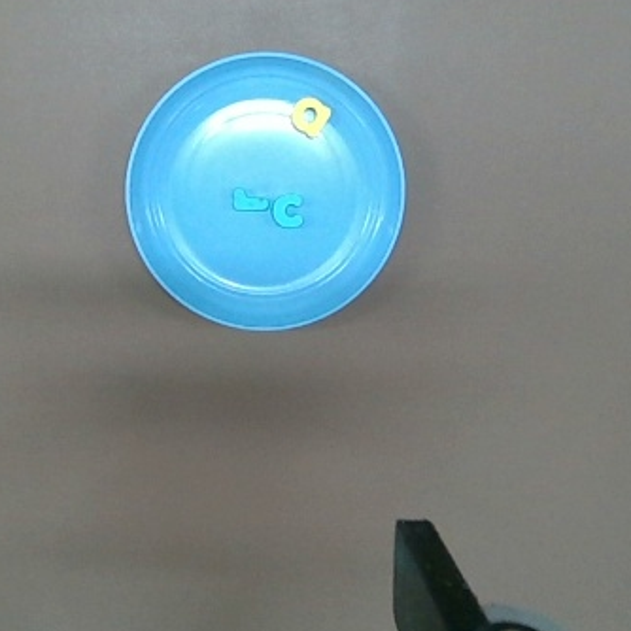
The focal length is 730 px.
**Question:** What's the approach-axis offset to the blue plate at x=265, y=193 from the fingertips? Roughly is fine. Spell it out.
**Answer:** Three hundred eighty-one millimetres

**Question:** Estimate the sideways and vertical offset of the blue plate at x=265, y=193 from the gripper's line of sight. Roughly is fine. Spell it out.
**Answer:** Right by thirty-eight millimetres / up by seventy-seven millimetres

